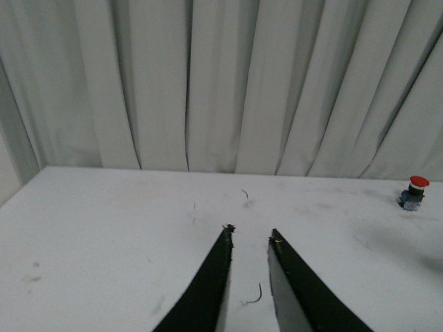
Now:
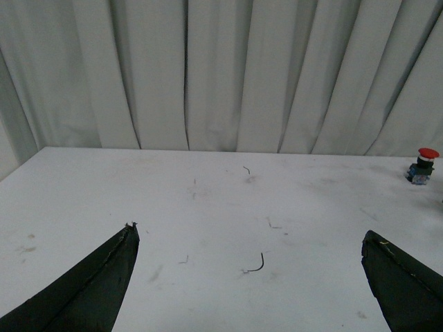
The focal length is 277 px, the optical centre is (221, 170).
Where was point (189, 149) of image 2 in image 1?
[188, 170]
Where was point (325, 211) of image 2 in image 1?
[320, 239]
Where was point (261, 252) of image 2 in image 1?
[259, 283]
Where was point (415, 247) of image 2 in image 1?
[405, 277]
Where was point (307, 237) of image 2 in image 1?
hidden
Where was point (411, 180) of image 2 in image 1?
[403, 205]
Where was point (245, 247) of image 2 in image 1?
[243, 278]
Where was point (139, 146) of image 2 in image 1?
[140, 167]
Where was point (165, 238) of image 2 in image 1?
[166, 268]
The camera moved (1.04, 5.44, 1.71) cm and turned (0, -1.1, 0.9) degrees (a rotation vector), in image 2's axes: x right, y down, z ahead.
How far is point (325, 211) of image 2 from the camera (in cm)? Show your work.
Same point in image 1: (320, 239)
Lens distortion: small
Without the rotation = (320, 239) rotated by (0, 1.1, -0.9) degrees = (327, 238)
Disparity in y = 238 - 211 = 27 px
Pixels from centre = 238 - 170 = 68 px
Depth = (focal length * move down - pixels from centre * move ahead) / disparity = (277 * 5.44 - 68 * 1.71) / 27 = (1506.88 - 116.28) / 27 = 1390.6 / 27 = 51.5 cm
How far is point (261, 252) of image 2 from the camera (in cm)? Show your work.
Same point in image 1: (259, 283)
Lens distortion: small
Without the rotation = (259, 283) rotated by (0, 1.1, -0.9) degrees = (266, 283)
Disparity in y = 283 - 252 = 31 px
Pixels from centre = 283 - 170 = 113 px
Depth = (focal length * move down - pixels from centre * move ahead) / disparity = (277 * 5.44 - 113 * 1.71) / 31 = (1506.88 - 193.23) / 31 = 1313.65 / 31 = 42.4 cm
